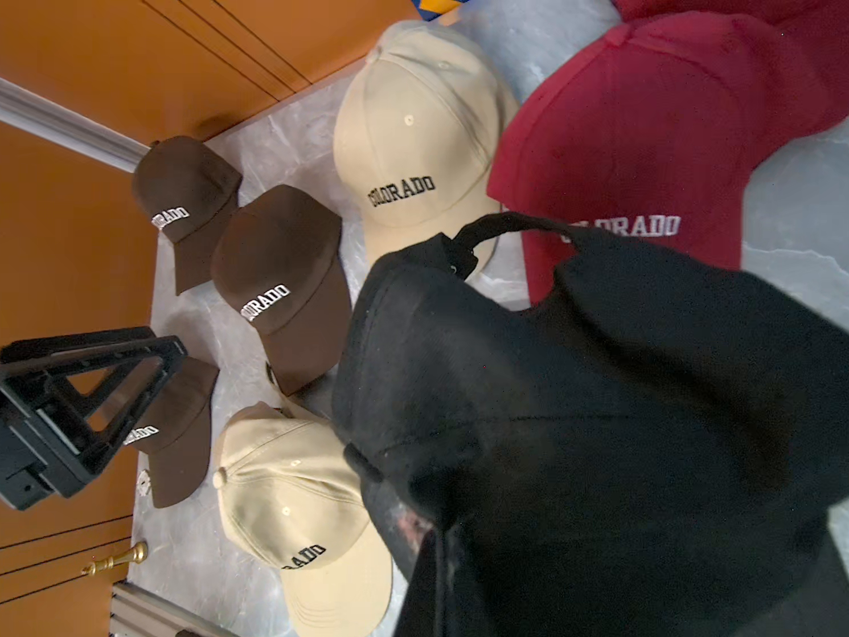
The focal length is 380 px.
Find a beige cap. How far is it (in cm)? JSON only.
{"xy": [427, 110], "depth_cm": 34.9}
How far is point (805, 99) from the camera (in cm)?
24.5
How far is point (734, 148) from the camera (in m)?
0.241
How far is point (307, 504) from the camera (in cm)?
39.6
